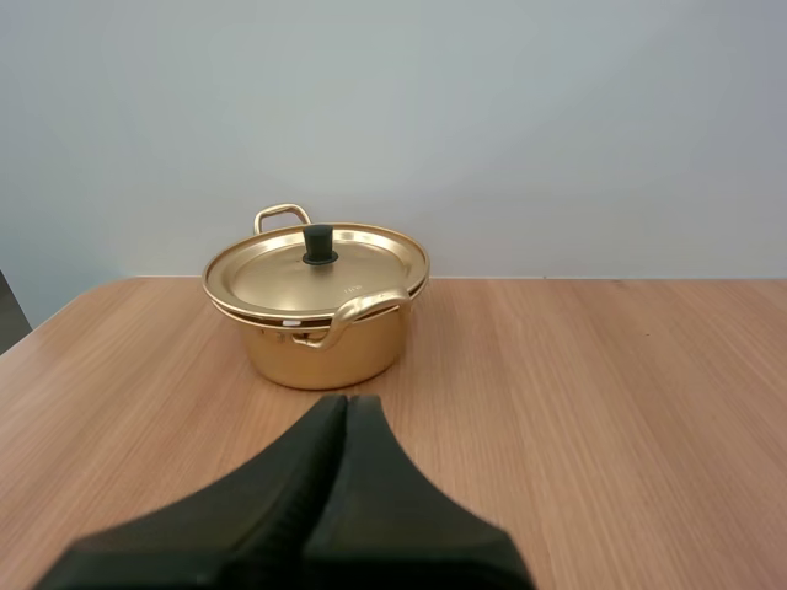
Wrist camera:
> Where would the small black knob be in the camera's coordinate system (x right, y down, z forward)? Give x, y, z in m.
[-0.063, -0.043, 0.357]
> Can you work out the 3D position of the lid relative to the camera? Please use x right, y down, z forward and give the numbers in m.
[-0.084, -0.015, 0.351]
